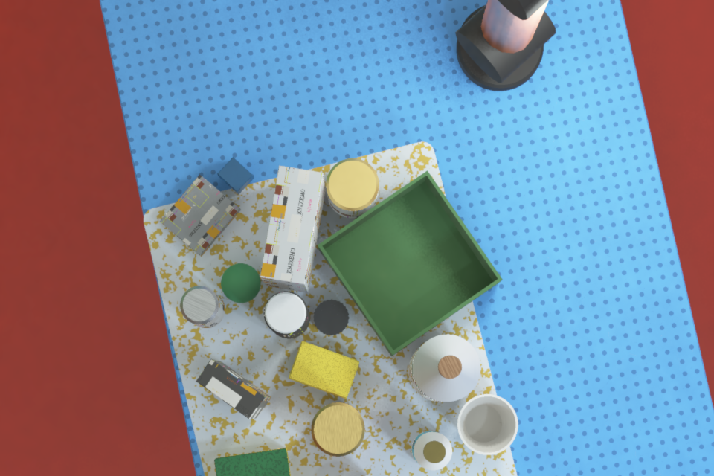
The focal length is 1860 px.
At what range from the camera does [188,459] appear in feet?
11.76

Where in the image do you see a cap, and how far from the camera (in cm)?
(331,317), 265.6 cm

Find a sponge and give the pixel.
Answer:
(323, 370)

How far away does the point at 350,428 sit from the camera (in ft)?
8.38

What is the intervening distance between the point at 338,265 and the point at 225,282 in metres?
0.17

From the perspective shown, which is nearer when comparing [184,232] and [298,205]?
[298,205]

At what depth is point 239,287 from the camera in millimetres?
2625

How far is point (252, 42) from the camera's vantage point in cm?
271.3

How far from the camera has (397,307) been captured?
2.68 metres

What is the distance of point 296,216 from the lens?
2494mm

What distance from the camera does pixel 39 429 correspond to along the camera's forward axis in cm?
358.9

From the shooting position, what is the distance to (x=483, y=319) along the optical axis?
267.8 cm

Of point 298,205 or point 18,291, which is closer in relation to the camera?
point 298,205

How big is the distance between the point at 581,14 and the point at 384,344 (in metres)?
0.56

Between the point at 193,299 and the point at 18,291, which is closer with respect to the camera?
the point at 193,299

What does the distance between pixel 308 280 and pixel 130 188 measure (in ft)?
3.63

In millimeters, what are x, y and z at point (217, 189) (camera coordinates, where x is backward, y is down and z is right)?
(-2669, -70, -200)

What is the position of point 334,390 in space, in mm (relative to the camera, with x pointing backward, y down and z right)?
(-2635, 215, -32)

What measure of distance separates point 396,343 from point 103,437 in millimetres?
1091
